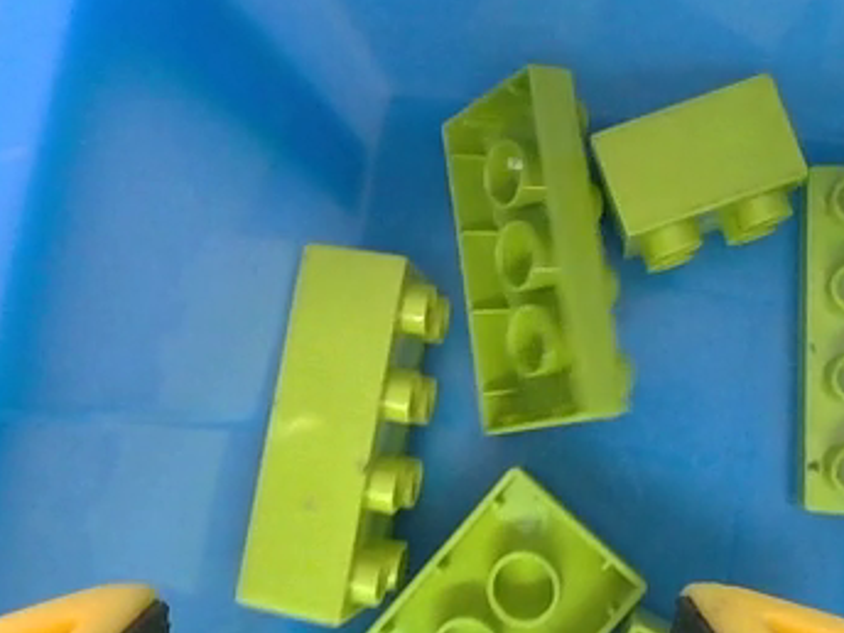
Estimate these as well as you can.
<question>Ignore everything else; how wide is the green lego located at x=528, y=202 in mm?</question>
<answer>26mm</answer>
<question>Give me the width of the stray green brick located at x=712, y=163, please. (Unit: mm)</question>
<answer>32mm</answer>
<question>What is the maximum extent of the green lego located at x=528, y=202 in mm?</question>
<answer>62mm</answer>
